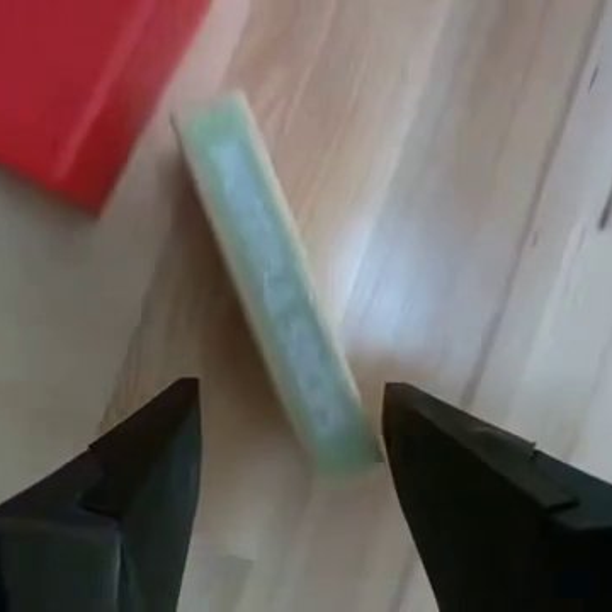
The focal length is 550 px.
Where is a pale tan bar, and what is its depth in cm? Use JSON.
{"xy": [277, 279], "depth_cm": 10.1}
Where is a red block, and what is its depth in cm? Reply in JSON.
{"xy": [68, 77], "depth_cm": 9.6}
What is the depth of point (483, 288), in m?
0.127
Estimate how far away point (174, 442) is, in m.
0.078
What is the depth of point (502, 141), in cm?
12.7
